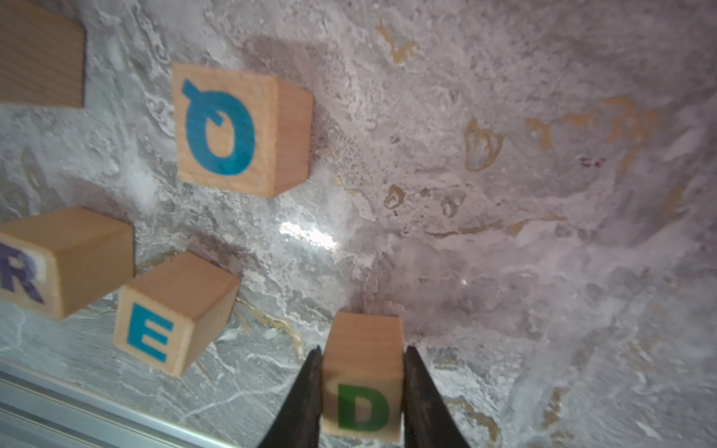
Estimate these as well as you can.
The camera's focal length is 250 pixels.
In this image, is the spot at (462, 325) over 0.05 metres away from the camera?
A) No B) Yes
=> B
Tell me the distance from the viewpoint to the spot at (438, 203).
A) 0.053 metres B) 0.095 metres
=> B
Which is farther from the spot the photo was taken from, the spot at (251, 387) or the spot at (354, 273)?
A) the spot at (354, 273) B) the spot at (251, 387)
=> B
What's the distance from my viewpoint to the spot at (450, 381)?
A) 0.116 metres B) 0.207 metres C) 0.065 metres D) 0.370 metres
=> A
